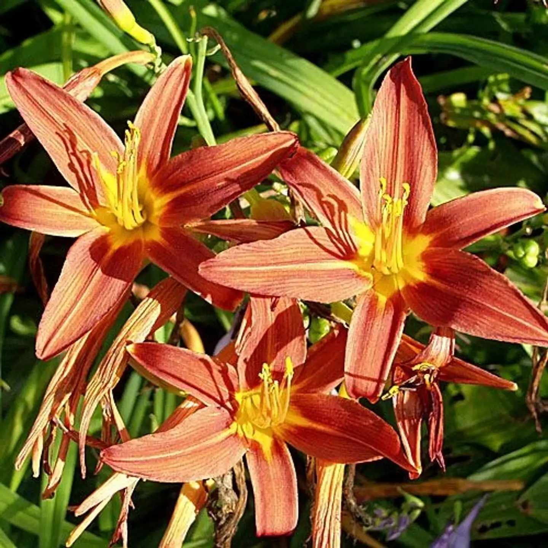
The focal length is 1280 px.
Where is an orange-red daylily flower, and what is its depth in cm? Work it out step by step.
Pixel: (257, 411)
Opposite edges: (101, 453), (391, 427)
Span in the image = √((391 - 101)² + (453 - 427)²) = 291 px
Physical span ≈ 10.6 cm
Distance from the camera = focal length · physical span / span in the image = 1280 · 10.6 / 291 = 46.6 cm
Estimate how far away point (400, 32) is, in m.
0.579
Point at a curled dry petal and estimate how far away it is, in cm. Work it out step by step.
Pixel: (118, 353)
Opposite edges: (82, 473), (172, 279)
Span in the image = √((172 - 82)² + (473 - 279)²) = 214 px
Physical span ≈ 7.9 cm
Distance from the camera = focal length · physical span / span in the image = 1280 · 7.9 / 214 = 47.3 cm
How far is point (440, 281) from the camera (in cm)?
46.1
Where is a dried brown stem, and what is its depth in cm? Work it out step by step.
Pixel: (242, 82)
Opposite edges: (207, 27), (274, 131)
Span in the image = √((274 - 207)² + (131 - 27)²) = 124 px
Physical span ≈ 4.7 cm
Distance from the camera = focal length · physical span / span in the image = 1280 · 4.7 / 124 = 48.5 cm
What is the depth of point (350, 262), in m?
0.473
